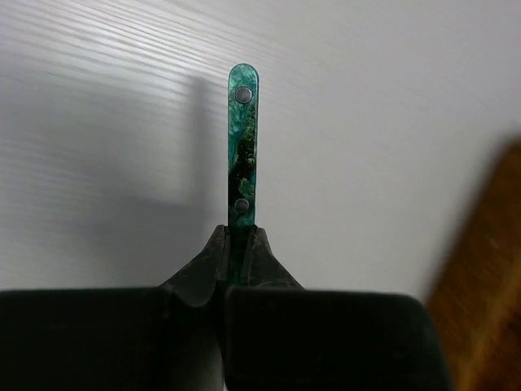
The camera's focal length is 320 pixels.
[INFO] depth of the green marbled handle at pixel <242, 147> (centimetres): 12.3
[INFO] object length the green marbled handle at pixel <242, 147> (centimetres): 6.3
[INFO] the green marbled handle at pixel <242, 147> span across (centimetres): 1.1
